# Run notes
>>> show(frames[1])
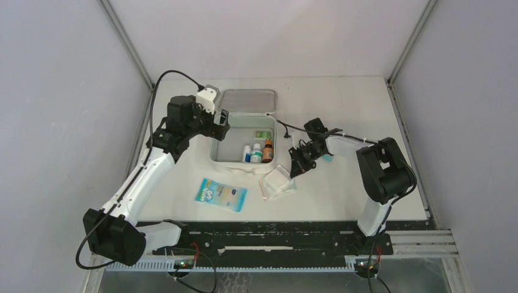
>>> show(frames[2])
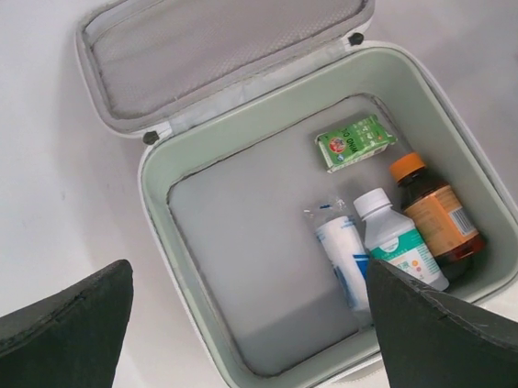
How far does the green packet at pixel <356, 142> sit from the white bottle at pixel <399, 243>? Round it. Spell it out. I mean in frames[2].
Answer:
Ten centimetres.
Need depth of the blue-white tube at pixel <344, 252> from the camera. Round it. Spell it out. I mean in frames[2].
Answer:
Thirty-four centimetres.
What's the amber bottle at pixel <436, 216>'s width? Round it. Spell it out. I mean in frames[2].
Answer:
Four centimetres.
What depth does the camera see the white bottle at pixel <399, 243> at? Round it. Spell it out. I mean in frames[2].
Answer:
Thirty-two centimetres.
